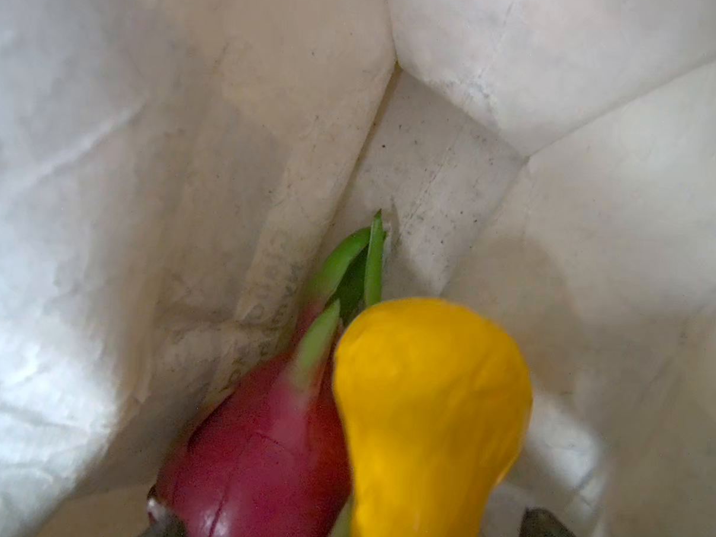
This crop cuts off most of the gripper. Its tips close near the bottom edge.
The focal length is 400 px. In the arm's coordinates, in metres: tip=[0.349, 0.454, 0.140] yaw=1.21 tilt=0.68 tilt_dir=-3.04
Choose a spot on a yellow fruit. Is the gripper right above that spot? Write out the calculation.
Yellow fruit: pixel (427, 447)
Where the gripper would land: (366, 515)
Offset right in the image ≈ 0.017 m
Offset up in the image ≈ 0.017 m
Image right, in the arm's axes = (cos(yaw), sin(yaw)) = (cos(1.21), sin(1.21)) = (0.353, 0.936)
Image up, in the arm's axes = (-sin(yaw), cos(yaw)) = (-0.936, 0.353)
Move = offset right × image right + offset up × image up = 0.017 × (0.353, 0.936) + 0.017 × (-0.936, 0.353) = (-0.010, 0.022) m
New position = tip + move = (0.349, 0.454) + (-0.010, 0.022) = (0.339, 0.476) m
Distance to move = √((-0.010)² + 0.022²) = 0.024 m
Lined up (within 0.02 m)? 0.024 ≥ 0.02, so no
